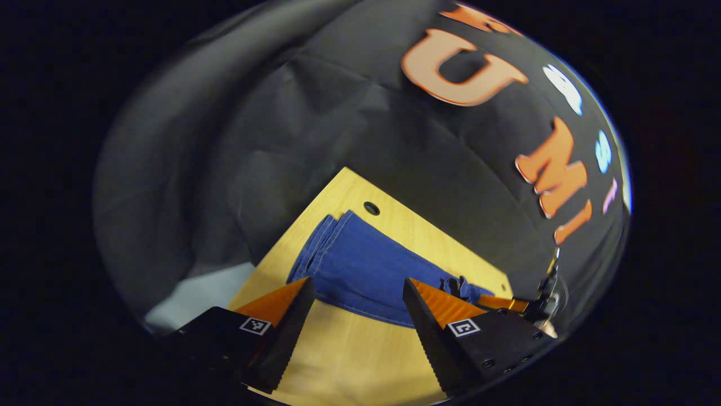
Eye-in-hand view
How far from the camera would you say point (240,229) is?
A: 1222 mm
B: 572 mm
B

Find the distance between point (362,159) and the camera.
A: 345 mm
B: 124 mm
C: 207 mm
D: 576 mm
D

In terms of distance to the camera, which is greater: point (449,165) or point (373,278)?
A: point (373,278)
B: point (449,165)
B

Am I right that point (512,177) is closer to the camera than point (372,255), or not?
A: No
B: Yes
A

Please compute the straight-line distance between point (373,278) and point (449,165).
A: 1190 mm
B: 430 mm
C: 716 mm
B

